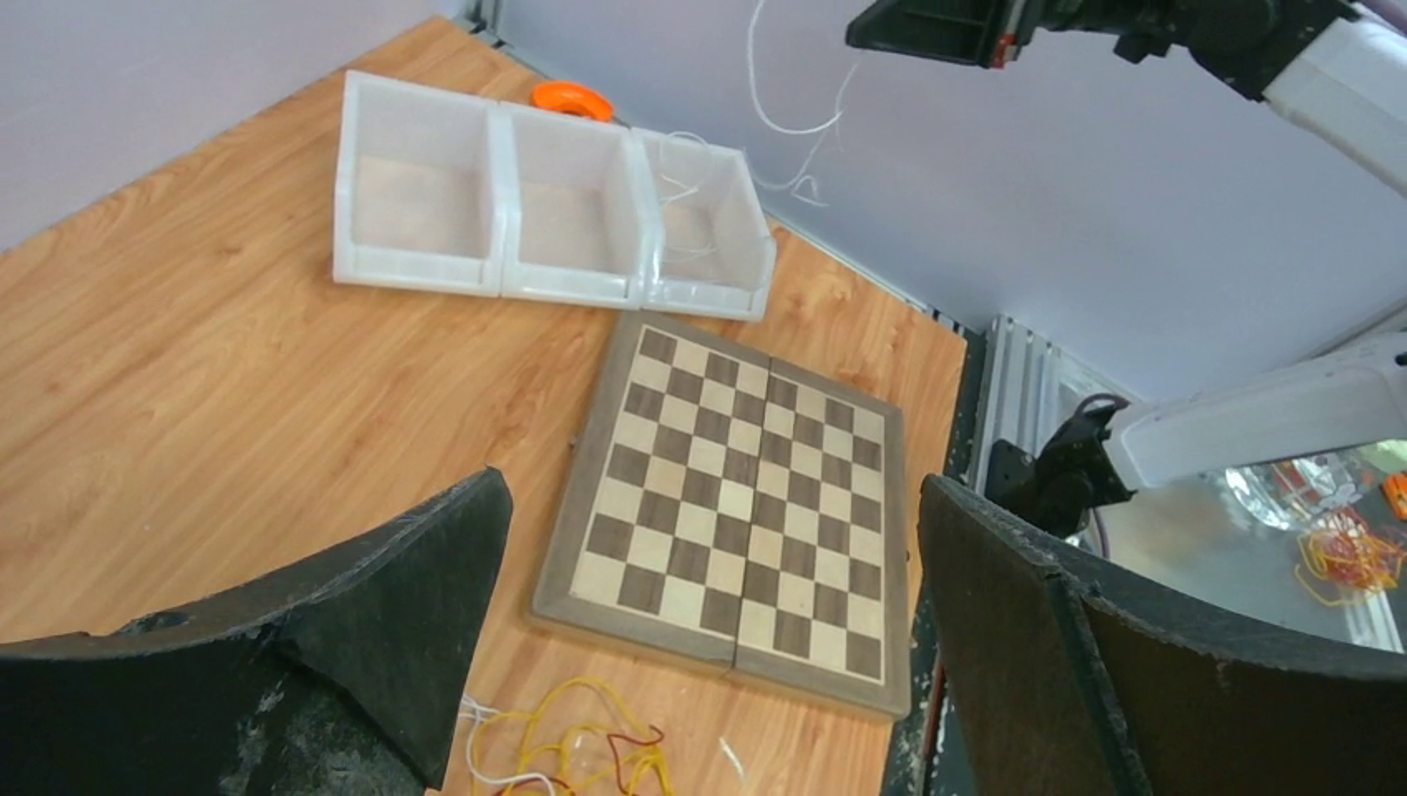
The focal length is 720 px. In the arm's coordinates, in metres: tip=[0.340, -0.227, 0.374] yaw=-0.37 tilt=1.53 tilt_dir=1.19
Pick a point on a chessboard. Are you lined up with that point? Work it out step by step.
Chessboard: at (725, 559)
Spot straight below the gripper: (506, 775)
Gap right in the image ~ 0.131 m
Gap up in the image ~ 0.151 m
Image right, in the arm's axes = (cos(yaw), sin(yaw)) = (cos(-0.37), sin(-0.37)) = (0.932, -0.362)
Image up, in the arm's axes = (-sin(yaw), cos(yaw)) = (0.362, 0.932)
Move = gap right * image right + gap up * image up = 0.131 * (0.932, -0.362) + 0.151 * (0.362, 0.932) = (0.177, 0.093) m
Goal = tip + move = (0.340, -0.227) + (0.177, 0.093) = (0.517, -0.134) m
Length of the move = sqrt(0.177**2 + 0.093**2) = 0.200 m
Lined up (within 0.02 m)? 0.200 >= 0.02, so no
